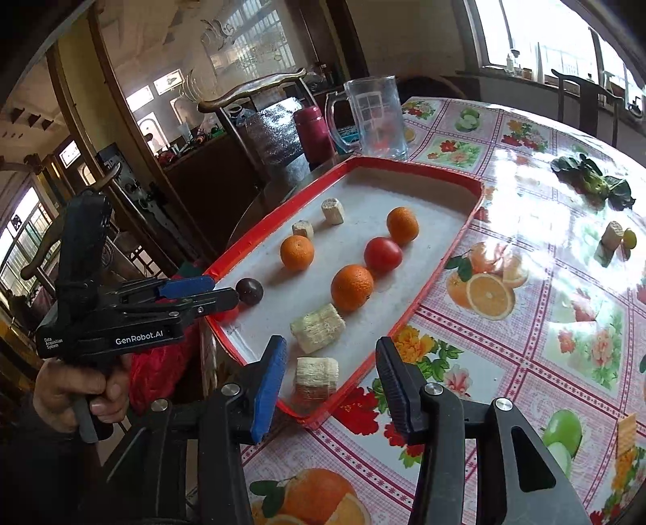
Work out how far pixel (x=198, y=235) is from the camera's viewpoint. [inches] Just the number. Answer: 45
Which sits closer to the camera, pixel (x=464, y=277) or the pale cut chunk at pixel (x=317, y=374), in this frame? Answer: pale cut chunk at pixel (x=317, y=374)
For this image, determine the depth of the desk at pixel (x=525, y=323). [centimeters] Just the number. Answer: 15
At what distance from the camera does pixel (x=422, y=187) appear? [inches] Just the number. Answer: 11
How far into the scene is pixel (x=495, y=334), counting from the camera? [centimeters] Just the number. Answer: 16
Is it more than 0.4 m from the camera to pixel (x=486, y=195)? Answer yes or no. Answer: No.
